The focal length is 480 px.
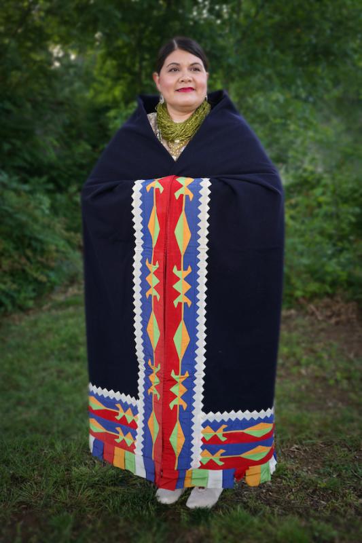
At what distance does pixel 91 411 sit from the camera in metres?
2.60

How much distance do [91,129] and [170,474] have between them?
8.53 meters

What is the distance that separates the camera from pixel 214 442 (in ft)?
7.55

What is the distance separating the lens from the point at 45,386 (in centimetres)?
479

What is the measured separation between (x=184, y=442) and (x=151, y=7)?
222 inches

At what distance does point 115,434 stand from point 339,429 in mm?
2395

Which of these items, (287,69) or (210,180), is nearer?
(210,180)

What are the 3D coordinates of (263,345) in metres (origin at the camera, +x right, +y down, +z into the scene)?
(0.40, 0.36, 2.33)

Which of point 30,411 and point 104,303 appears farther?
point 30,411

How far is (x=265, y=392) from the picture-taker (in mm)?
2369

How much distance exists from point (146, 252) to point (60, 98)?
5.37 metres

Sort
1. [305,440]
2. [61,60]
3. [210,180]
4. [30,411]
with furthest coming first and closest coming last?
[61,60], [30,411], [305,440], [210,180]

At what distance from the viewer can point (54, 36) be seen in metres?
6.17

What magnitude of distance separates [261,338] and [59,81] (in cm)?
562

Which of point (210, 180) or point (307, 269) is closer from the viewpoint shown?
point (210, 180)

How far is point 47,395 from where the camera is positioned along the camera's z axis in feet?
15.3

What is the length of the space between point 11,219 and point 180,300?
4.83 m

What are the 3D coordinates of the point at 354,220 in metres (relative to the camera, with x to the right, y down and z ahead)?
(2.51, -0.73, 6.87)

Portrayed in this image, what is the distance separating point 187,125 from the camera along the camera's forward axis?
2.44 m

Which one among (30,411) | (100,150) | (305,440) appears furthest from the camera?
(100,150)

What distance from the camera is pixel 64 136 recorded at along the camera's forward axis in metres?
8.49

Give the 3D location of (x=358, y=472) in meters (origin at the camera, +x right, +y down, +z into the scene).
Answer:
(1.08, 1.21, 2.87)

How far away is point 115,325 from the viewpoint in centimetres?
245
